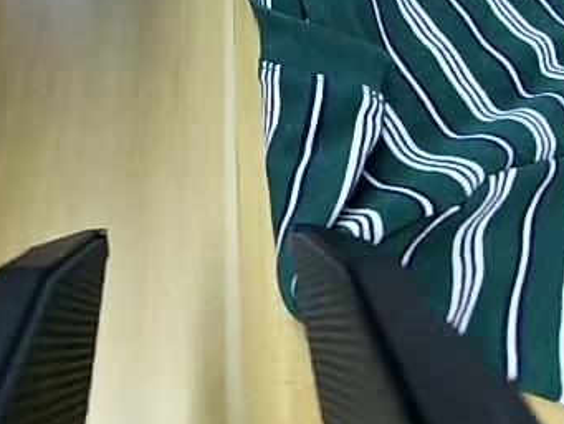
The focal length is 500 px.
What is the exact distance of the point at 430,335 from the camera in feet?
0.22

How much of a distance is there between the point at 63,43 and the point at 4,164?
57mm

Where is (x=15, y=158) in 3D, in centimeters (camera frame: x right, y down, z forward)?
(-9.9, -2.0, 17.4)

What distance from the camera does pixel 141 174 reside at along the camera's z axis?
0.18 metres

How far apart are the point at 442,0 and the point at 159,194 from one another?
0.466 ft

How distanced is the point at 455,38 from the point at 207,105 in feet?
0.33

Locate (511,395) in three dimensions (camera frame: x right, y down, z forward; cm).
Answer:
(2.6, 2.1, 6.3)

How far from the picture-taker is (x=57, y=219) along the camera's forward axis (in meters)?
0.17

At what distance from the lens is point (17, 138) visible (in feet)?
0.58

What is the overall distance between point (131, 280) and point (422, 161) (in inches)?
4.18

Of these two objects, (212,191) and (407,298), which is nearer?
(407,298)

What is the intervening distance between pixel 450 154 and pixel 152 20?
12.8cm

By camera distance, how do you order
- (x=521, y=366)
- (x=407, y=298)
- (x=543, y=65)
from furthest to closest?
(x=543, y=65), (x=521, y=366), (x=407, y=298)

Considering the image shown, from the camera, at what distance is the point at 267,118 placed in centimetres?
18.3

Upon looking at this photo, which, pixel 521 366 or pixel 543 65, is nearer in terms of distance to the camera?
pixel 521 366

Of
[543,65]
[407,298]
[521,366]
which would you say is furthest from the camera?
[543,65]

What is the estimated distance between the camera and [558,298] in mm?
158

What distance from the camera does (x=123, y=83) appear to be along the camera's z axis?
190 mm

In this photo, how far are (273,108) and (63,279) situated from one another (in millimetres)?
125

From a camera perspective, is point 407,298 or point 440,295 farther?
point 440,295

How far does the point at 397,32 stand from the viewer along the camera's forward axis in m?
0.20

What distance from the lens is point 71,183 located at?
0.17m

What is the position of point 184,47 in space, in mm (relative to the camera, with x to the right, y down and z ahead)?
(-39, -67, 196)
